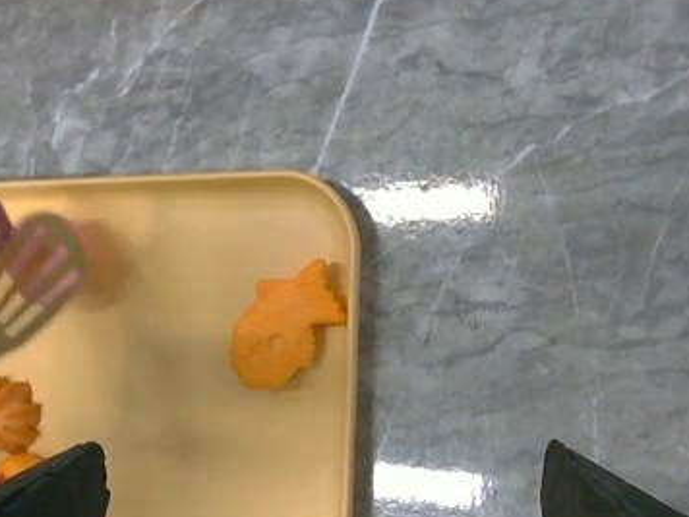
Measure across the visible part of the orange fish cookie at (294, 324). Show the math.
Physical size ≈ 5.2 cm
Endpoints: (230, 351), (341, 306)
Size in pixels = √((341 - 230)² + (351 - 306)²) = 120 px
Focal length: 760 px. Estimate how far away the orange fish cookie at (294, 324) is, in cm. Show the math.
Depth = focal length · physical size / size in pixels = 760 · 5.2 / 120 = 32.9 cm
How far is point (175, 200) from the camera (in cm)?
35.6
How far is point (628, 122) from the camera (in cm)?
28.2
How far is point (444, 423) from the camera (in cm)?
31.9
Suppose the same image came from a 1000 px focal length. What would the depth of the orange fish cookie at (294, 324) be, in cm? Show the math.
Depth = focal length · physical size / size in pixels = 1000 · 5.2 / 120 = 43.3 cm
